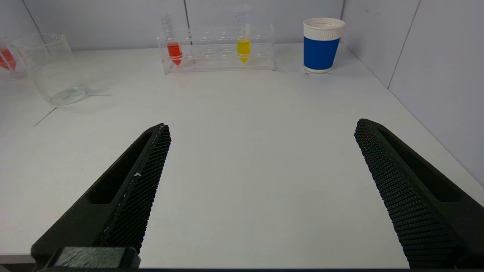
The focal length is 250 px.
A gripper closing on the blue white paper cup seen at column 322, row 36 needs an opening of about 6 centimetres.
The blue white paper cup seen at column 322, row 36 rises 9 centimetres from the table.
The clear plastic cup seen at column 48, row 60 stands 10 centimetres high.
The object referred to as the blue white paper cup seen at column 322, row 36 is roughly 11 centimetres long.
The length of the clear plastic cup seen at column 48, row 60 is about 13 centimetres.
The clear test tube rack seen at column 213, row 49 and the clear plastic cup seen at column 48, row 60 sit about 35 centimetres from each other.
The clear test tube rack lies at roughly 63 centimetres from the camera.
